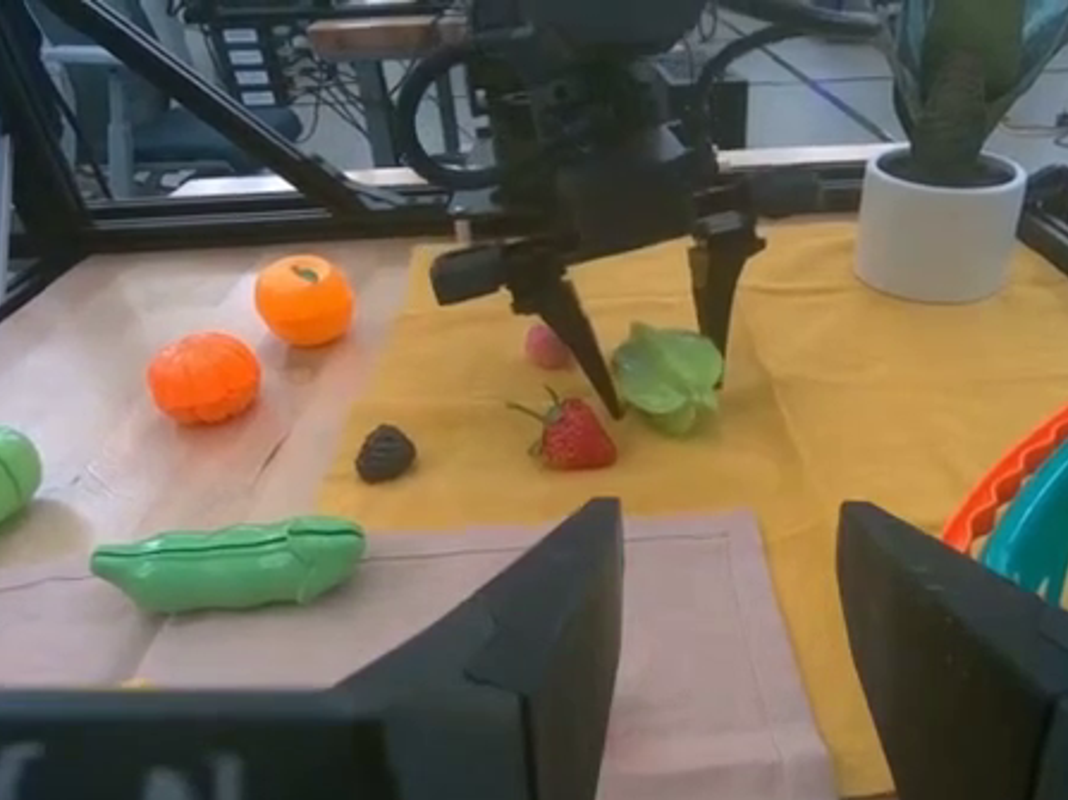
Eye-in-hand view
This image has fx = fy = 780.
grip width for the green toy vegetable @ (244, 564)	2.9 cm.
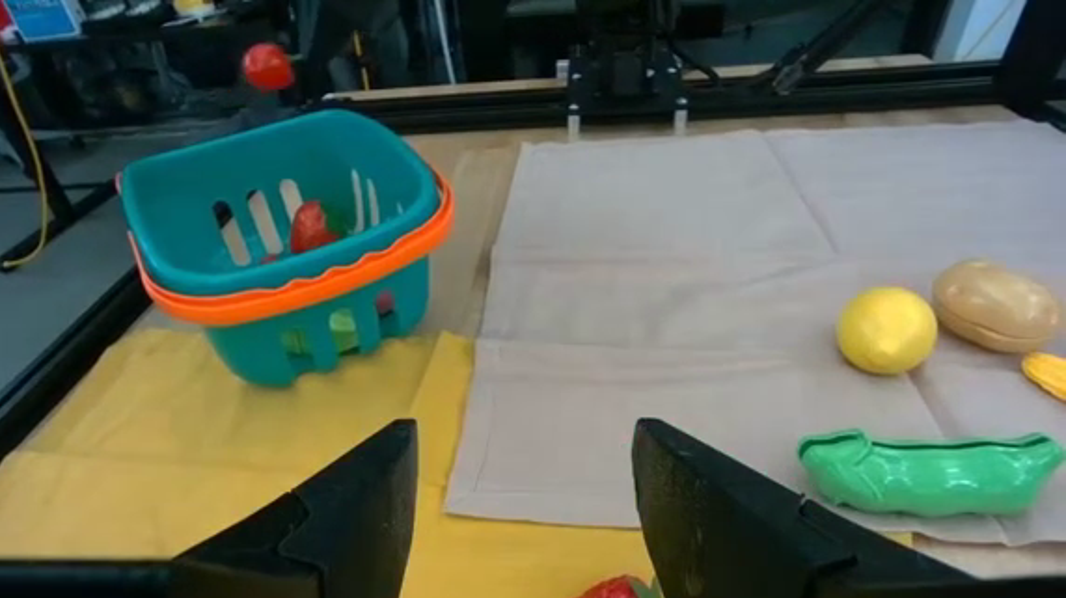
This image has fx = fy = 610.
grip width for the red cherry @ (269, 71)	2.7 cm.
